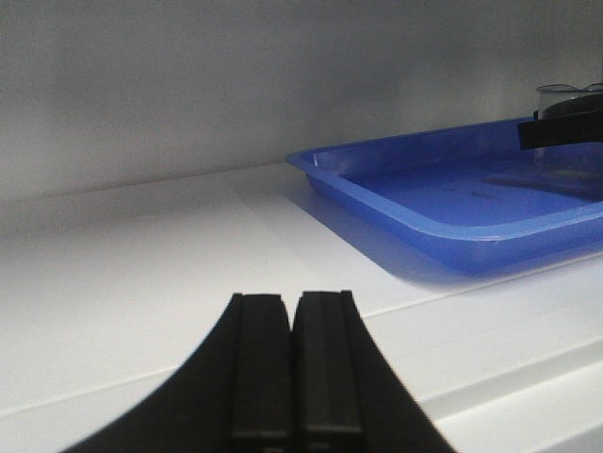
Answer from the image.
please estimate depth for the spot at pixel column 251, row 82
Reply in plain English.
The spot at pixel column 251, row 82 sits about 529 mm away.

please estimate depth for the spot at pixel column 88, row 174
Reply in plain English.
The spot at pixel column 88, row 174 sits about 498 mm away.

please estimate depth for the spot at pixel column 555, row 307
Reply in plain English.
The spot at pixel column 555, row 307 sits about 210 mm away.

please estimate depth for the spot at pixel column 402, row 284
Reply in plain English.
The spot at pixel column 402, row 284 sits about 241 mm away.

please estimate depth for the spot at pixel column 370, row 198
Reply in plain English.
The spot at pixel column 370, row 198 sits about 289 mm away.

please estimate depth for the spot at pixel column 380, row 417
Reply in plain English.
The spot at pixel column 380, row 417 sits about 72 mm away.

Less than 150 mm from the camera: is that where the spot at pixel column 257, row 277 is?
No

